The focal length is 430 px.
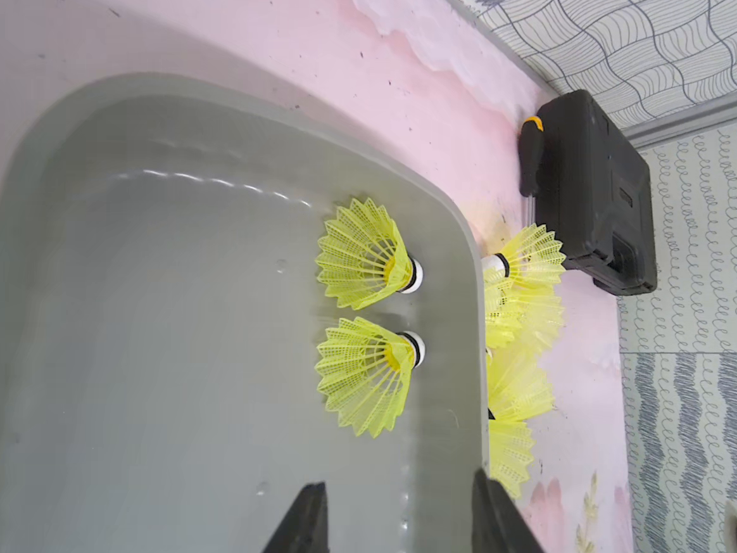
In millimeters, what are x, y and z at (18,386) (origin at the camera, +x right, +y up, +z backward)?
(-137, -40, -180)

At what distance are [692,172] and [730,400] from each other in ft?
1.060

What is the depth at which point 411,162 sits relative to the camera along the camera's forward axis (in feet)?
1.160

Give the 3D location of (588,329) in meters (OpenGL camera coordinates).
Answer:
(0.294, -0.066, -0.547)

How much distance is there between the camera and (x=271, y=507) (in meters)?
0.244

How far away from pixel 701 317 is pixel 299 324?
2.085ft

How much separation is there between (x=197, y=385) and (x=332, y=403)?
3.24 inches

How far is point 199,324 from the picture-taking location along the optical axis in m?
0.230

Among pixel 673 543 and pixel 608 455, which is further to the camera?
pixel 673 543

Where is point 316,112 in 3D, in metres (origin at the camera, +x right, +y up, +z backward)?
(-0.034, 0.106, -0.296)

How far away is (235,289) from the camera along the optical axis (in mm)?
244

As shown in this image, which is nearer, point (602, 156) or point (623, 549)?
point (602, 156)

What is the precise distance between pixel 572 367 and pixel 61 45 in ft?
1.748

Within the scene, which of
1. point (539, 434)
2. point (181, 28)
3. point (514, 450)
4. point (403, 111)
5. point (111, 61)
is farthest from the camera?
point (539, 434)

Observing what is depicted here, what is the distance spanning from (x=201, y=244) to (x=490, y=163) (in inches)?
12.17

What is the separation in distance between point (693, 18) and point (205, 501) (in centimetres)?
63.7

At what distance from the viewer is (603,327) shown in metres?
0.577

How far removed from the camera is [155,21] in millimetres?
234

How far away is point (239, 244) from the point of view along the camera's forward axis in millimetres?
247

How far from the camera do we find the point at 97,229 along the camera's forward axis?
20.3 cm

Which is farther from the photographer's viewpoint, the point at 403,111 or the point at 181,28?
the point at 403,111

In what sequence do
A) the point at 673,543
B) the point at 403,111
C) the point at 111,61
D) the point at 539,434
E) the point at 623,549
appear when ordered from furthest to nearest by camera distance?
1. the point at 673,543
2. the point at 623,549
3. the point at 539,434
4. the point at 403,111
5. the point at 111,61

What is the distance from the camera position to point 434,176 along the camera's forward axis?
37.2cm
